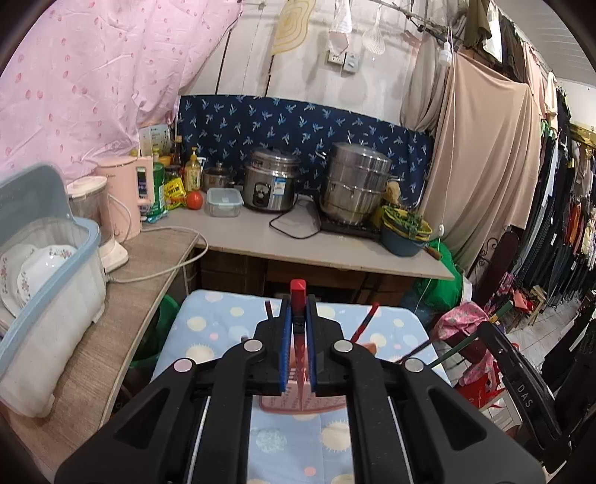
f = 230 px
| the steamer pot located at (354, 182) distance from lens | 0.87 m |
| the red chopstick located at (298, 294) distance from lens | 0.11 m |
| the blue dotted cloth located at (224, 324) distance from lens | 0.50 m |
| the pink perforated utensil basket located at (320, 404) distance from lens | 0.33 m |
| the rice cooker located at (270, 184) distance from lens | 0.93 m |
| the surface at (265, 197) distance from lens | 0.96 m |
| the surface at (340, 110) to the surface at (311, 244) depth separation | 0.19 m |
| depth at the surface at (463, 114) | 0.87 m |
